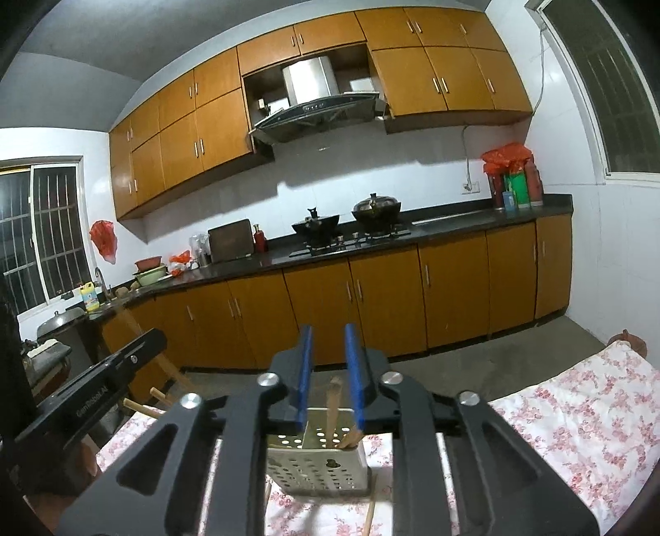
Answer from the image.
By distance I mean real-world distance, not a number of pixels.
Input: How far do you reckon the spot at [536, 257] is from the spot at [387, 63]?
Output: 1.55 m.
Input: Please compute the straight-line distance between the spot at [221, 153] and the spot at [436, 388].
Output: 1.97 m.
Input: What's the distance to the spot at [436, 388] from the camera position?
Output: 1.16 m.
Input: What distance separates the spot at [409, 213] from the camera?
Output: 1.77 m.
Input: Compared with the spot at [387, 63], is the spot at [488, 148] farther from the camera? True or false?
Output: True.
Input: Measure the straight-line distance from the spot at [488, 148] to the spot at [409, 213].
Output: 0.89 m.
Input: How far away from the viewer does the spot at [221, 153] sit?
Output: 1.50 m.
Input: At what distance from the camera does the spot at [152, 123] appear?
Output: 1.50 m.
